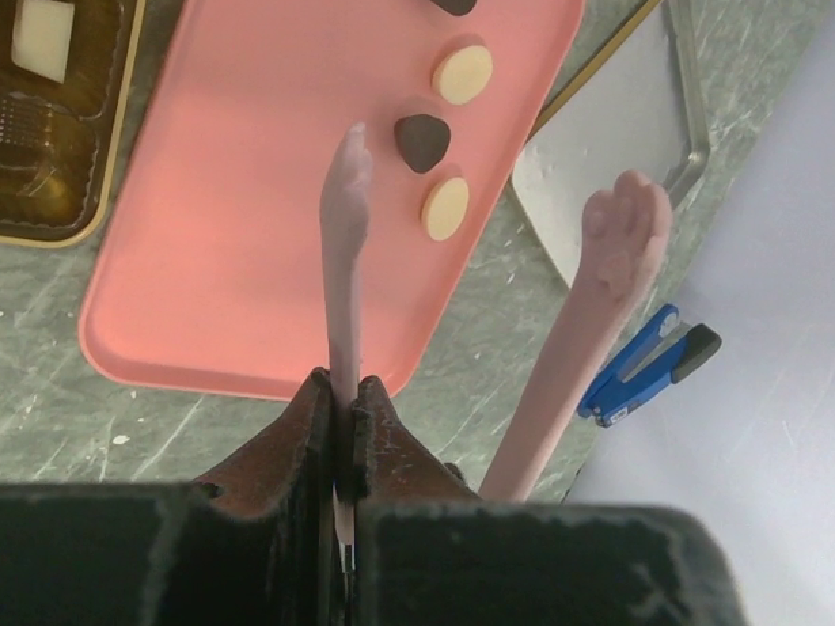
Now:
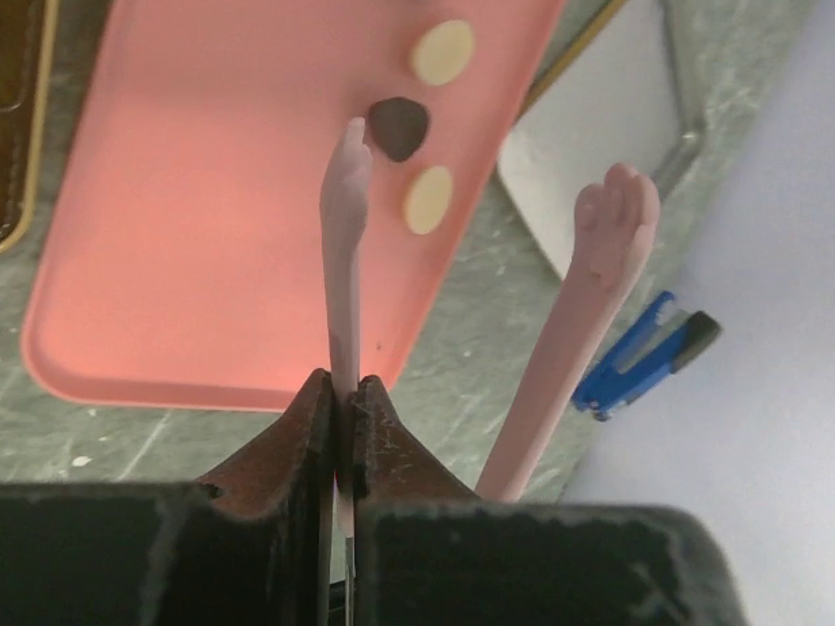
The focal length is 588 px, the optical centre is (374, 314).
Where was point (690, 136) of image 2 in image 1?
[694, 157]
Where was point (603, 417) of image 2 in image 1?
[606, 423]
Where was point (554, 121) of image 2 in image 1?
[565, 139]
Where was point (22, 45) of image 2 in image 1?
[107, 63]
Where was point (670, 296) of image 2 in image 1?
[672, 309]
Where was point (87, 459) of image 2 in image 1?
[126, 438]
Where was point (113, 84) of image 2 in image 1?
[171, 97]
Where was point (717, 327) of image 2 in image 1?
[717, 340]
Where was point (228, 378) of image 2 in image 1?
[257, 368]
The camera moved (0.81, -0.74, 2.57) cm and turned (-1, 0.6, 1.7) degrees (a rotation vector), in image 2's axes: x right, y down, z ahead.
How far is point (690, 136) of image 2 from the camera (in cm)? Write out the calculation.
In image 1: (694, 157)
Lens distortion: small
Corrected for the turn = (694, 157) rotated by (1, -0.6, -1.7) degrees = (683, 138)
Parallax in x = 683 - 690 = -7 px, too small to triangulate
Estimated depth ~ 48.5 cm
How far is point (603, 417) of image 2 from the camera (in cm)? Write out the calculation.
In image 1: (606, 423)
Lens distortion: small
Corrected for the turn = (606, 423) rotated by (1, -0.6, -1.7) degrees = (601, 405)
Parallax in y = 405 - 417 = -12 px
Pixels from centre = 405 - 314 = 91 px
Depth = (focal length * move down - pixels from centre * move ahead) / parallax = (588 * (-0.74) - 91 * 2.57) / (-12) = (-435.12 - 233.87) / (-12) = -668.99 / (-12) = 55.7 cm
